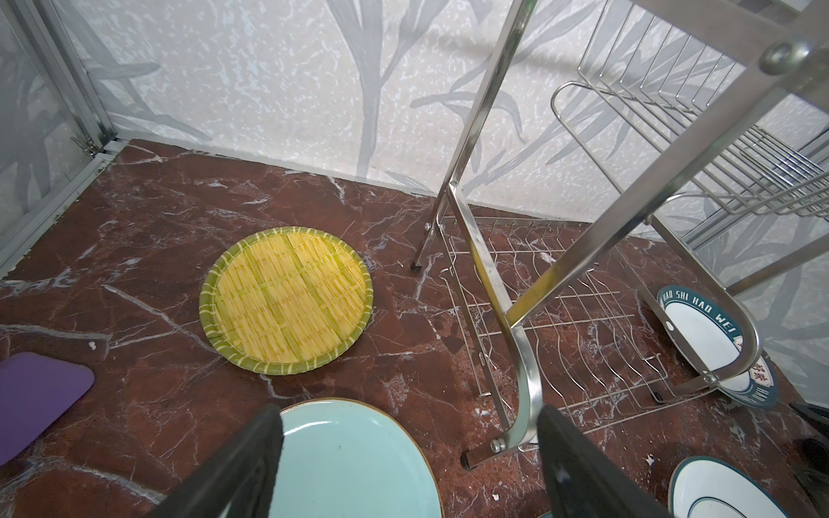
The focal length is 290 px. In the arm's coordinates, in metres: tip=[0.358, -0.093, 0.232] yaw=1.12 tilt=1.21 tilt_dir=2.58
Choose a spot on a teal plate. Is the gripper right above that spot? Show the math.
Teal plate: pixel (352, 462)
Spot straight below the gripper: (337, 495)
Error right in the picture ~ 0.009 m
Error up in the picture ~ 0.022 m
Picture right, in the arm's axes = (cos(yaw), sin(yaw)) = (cos(1.12), sin(1.12)) = (0.436, 0.900)
Picture up, in the arm's axes = (-sin(yaw), cos(yaw)) = (-0.900, 0.436)
Move = error right * picture right + error up * picture up = 0.009 * (0.436, 0.900) + 0.022 * (-0.900, 0.436) = (-0.016, 0.018) m
Goal = tip + move = (0.358, -0.093) + (-0.016, 0.018) = (0.342, -0.075) m
Distance to move = sqrt((-0.016)**2 + 0.018**2) = 0.024 m
Lined up (within 0.02 m)? 0.024 >= 0.02, so no
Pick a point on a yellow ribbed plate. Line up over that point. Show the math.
Yellow ribbed plate: pixel (286, 299)
Spot straight below the gripper: (337, 495)
Error right in the picture ~ -0.086 m
Error up in the picture ~ 0.167 m
Picture right, in the arm's axes = (cos(yaw), sin(yaw)) = (cos(1.12), sin(1.12)) = (0.436, 0.900)
Picture up, in the arm's axes = (-sin(yaw), cos(yaw)) = (-0.900, 0.436)
Move = error right * picture right + error up * picture up = -0.086 * (0.436, 0.900) + 0.167 * (-0.900, 0.436) = (-0.188, -0.005) m
Goal = tip + move = (0.358, -0.093) + (-0.188, -0.005) = (0.170, -0.098) m
Distance to move = sqrt((-0.188)**2 + (-0.005)**2) = 0.188 m
Lined up before the move (within 0.02 m)? 0.188 >= 0.02, so no
